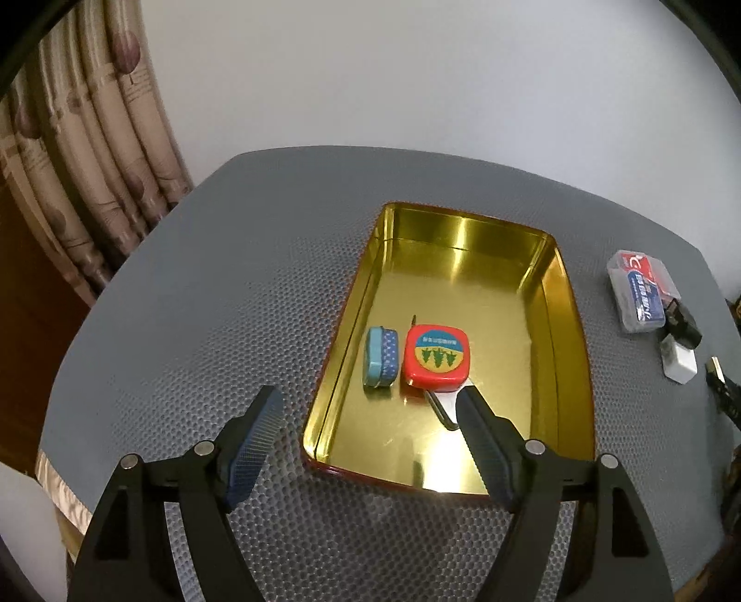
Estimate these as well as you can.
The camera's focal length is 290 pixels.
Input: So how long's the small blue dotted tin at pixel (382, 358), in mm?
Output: 41 millimetres end to end.
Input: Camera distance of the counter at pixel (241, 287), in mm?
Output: Estimated at 261 millimetres.
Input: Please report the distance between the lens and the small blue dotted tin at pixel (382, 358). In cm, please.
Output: Around 18.0 centimetres.
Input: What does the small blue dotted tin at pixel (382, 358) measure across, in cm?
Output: The small blue dotted tin at pixel (382, 358): about 2.2 centimetres.
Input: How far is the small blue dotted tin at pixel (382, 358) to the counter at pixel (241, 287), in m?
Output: About 0.166 metres, straight-line.
